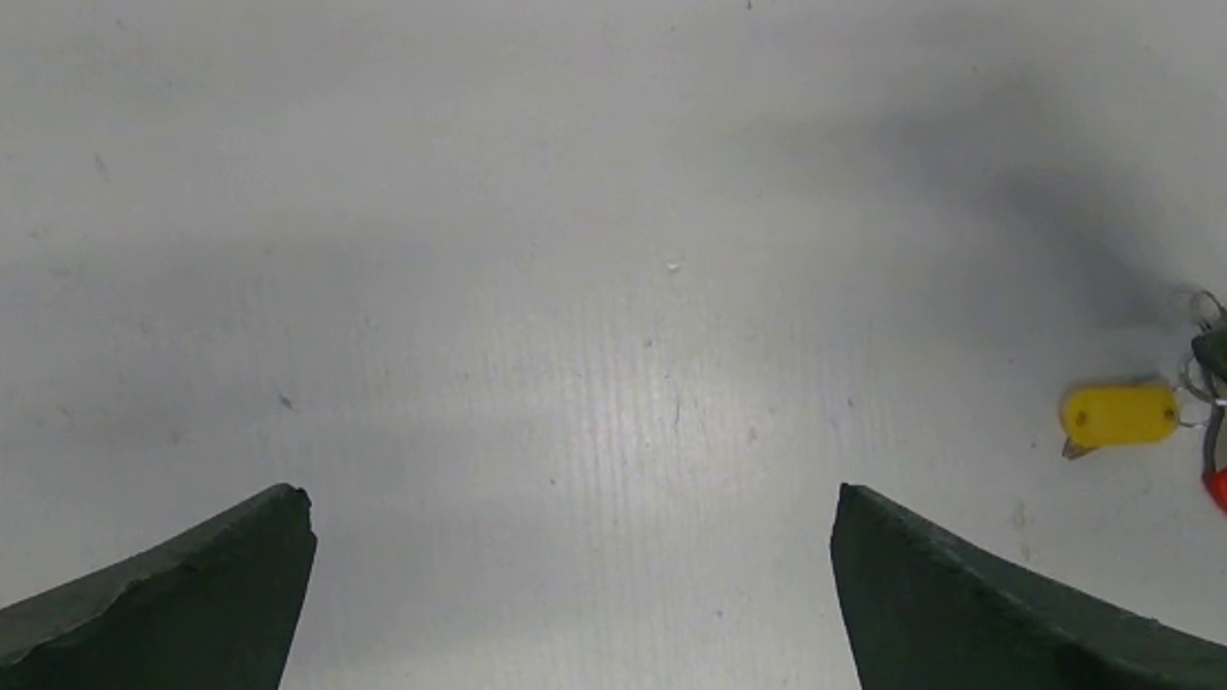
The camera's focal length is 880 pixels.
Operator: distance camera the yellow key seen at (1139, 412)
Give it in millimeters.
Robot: It's roughly 329 millimeters from the lens.
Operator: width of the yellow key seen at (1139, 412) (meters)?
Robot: 0.023 meters or so.
